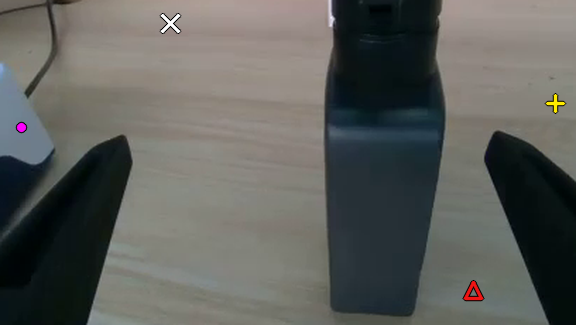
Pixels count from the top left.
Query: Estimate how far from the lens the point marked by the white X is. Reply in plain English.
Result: Measured from the camera, the point marked by the white X is 44.6 centimeters away.
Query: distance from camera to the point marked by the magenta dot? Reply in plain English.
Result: Measured from the camera, the point marked by the magenta dot is 26.7 centimeters away.
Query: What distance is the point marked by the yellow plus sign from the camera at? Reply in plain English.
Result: The distance from the camera to the point marked by the yellow plus sign is 30.0 centimeters.
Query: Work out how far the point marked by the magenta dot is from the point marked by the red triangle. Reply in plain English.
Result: In the real scene, the point marked by the magenta dot and the point marked by the red triangle are separated by 25.8 centimeters, point to point.
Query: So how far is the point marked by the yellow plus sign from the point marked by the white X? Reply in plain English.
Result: A string stretched from the point marked by the yellow plus sign to the point marked by the white X would measure 33.7 centimeters.
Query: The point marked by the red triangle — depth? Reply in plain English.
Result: The distance from the camera to the point marked by the red triangle is 20.1 centimeters.
